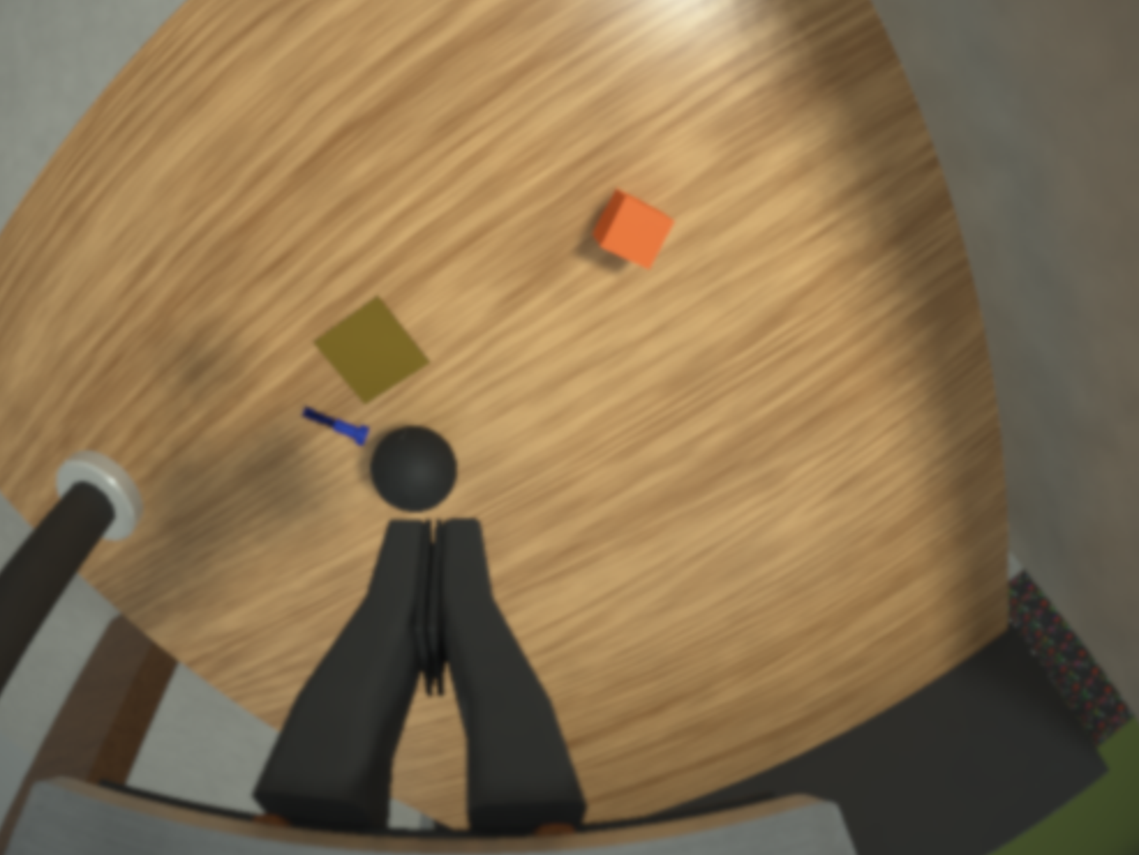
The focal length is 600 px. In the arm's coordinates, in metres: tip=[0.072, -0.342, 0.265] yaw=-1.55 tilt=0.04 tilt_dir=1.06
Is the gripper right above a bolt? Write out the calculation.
Bolt: pixel (338, 426)
Going straight down, the gripper lands at: (479, 241)
Gap right in the picture ≈ -0.102 m
Gap up in the picture ≈ -0.128 m
Picture right, in the arm's axes = (cos(yaw), sin(yaw)) = (cos(-1.55), sin(-1.55)) = (0.021, -1.000)
Picture up, in the arm's axes = (-sin(yaw), cos(yaw)) = (1.000, 0.021)
Move = gap right × picture right + gap up × picture up = -0.102 × (0.021, -1.000) + (-0.128) × (1.000, 0.021) = (-0.130, 0.099) m
Target = tip + move = (0.072, -0.342) + (-0.130, 0.099) = (-0.058, -0.243) m
Distance to move = √((-0.130)² + 0.099²) = 0.163 m
Lined up (within 0.02 m)? 0.163 ≥ 0.02, so no
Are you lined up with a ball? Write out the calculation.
Ball: pixel (414, 470)
Going straight down, the gripper lands at: (479, 241)
Gap right in the picture ≈ -0.042 m
Gap up in the picture ≈ -0.133 m
Picture right, in the arm's axes = (cos(yaw), sin(yaw)) = (cos(-1.55), sin(-1.55)) = (0.021, -1.000)
Picture up, in the arm's axes = (-sin(yaw), cos(yaw)) = (1.000, 0.021)
Move = gap right × picture right + gap up × picture up = -0.042 × (0.021, -1.000) + (-0.133) × (1.000, 0.021) = (-0.134, 0.039) m
Target = tip + move = (0.072, -0.342) + (-0.134, 0.039) = (-0.062, -0.303) m
Distance to move = √((-0.134)² + 0.039²) = 0.140 m
Lined up (within 0.02 m)? 0.140 ≥ 0.02, so no
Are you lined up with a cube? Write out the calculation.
Cube: pixel (631, 229)
Going straight down, the gripper lands at: (479, 241)
Gap right in the picture ≈ 0.089 m
Gap up in the picture ≈ 0.016 m
Picture right, in the arm's axes = (cos(yaw), sin(yaw)) = (cos(-1.55), sin(-1.55)) = (0.021, -1.000)
Picture up, in the arm's axes = (-sin(yaw), cos(yaw)) = (1.000, 0.021)
Move = gap right × picture right + gap up × picture up = 0.089 × (0.021, -1.000) + 0.016 × (1.000, 0.021) = (0.018, -0.089) m
Target = tip + move = (0.072, -0.342) + (0.018, -0.089) = (0.090, -0.431) m
Distance to move = √(0.018² + (-0.089)²) = 0.091 m
Lined up (within 0.02 m)? 0.091 ≥ 0.02, so no
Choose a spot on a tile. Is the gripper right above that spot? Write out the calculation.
Tile: pixel (370, 350)
Going straight down, the gripper lands at: (479, 241)
Gap right in the picture ≈ -0.075 m
Gap up in the picture ≈ -0.072 m
Picture right, in the arm's axes = (cos(yaw), sin(yaw)) = (cos(-1.55), sin(-1.55)) = (0.021, -1.000)
Picture up, in the arm's axes = (-sin(yaw), cos(yaw)) = (1.000, 0.021)
Move = gap right × picture right + gap up × picture up = -0.075 × (0.021, -1.000) + (-0.072) × (1.000, 0.021) = (-0.074, 0.073) m
Target = tip + move = (0.072, -0.342) + (-0.074, 0.073) = (-0.002, -0.269) m
Distance to move = √((-0.074)² + 0.073²) = 0.104 m
Lined up (within 0.02 m)? 0.104 ≥ 0.02, so no
